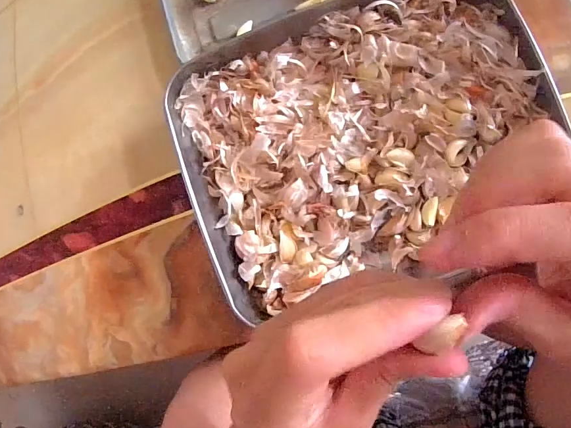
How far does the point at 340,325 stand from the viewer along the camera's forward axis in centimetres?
9.2

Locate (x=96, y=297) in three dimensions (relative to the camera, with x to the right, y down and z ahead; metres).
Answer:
(-0.170, 0.072, 0.330)

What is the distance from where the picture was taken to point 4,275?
14.00 inches

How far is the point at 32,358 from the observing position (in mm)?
352

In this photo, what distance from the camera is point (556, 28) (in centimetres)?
25.2

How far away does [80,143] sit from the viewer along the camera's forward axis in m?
0.333

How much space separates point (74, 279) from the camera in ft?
1.099

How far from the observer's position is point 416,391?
49.8cm

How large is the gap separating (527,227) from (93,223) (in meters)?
0.336

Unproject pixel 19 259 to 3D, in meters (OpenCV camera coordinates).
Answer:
(-0.275, 0.041, 0.350)

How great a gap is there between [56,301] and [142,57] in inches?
9.43

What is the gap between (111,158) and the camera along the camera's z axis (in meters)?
0.327

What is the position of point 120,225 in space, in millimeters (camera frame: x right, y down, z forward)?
(-142, 8, 327)

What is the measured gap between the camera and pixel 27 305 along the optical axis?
1.145ft
